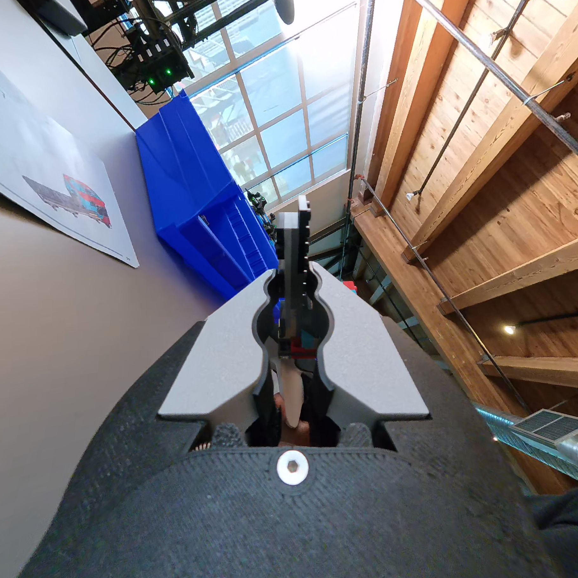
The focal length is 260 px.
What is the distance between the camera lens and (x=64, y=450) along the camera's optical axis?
98 mm

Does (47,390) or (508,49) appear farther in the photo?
(508,49)

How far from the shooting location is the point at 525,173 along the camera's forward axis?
251.0 centimetres

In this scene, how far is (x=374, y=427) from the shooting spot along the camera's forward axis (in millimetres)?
62

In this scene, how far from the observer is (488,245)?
338.1cm

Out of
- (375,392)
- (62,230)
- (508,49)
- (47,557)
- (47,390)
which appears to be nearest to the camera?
(47,557)

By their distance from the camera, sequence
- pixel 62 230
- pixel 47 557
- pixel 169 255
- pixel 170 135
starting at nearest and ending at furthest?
pixel 47 557 → pixel 62 230 → pixel 169 255 → pixel 170 135

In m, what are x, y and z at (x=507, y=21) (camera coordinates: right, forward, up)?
(1.772, 2.104, 2.154)

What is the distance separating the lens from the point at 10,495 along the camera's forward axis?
7.9 centimetres

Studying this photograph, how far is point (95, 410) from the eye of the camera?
11.8 cm

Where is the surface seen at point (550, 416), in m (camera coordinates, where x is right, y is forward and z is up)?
(3.018, 2.861, -1.478)

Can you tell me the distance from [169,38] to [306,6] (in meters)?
2.059

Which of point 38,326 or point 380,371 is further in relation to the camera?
point 38,326

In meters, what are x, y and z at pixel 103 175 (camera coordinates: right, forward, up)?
(-0.173, 0.244, 0.105)

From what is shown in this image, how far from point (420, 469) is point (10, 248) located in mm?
180

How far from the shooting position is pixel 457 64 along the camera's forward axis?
2653 mm

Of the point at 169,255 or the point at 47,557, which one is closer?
the point at 47,557

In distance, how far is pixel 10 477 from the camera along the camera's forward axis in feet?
0.265

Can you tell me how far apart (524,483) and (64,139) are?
6.612 meters

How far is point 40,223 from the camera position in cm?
14.6

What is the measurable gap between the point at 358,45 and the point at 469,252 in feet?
9.843

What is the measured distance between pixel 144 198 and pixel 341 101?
13.156ft

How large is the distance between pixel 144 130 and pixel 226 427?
19.48 inches
